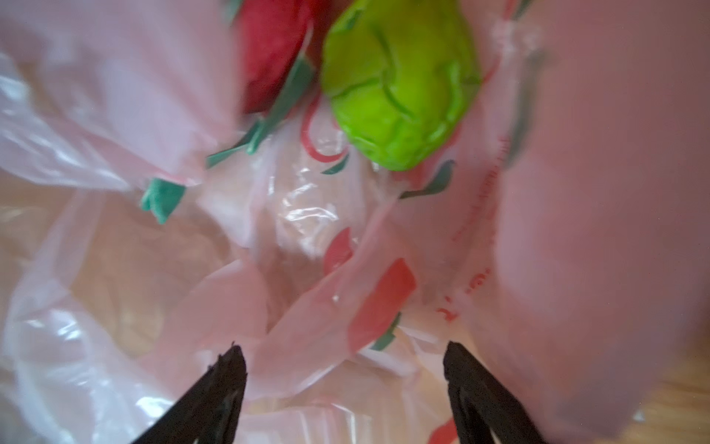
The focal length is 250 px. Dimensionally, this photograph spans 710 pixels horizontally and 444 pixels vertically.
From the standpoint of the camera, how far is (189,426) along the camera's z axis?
0.203ft

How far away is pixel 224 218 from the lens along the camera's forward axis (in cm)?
17.2

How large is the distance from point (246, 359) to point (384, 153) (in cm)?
13.0

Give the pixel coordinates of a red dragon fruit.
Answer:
(273, 50)

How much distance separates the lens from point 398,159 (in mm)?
113

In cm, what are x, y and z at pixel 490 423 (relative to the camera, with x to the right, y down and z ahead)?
(3.9, 5.3, 6.8)

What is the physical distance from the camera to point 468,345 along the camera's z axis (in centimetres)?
13.5

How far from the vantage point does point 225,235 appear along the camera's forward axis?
17.3cm

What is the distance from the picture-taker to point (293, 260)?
0.537 feet

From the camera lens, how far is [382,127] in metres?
0.105

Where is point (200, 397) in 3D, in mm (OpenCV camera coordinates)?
(-40, 47, 68)

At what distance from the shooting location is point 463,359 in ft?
0.270
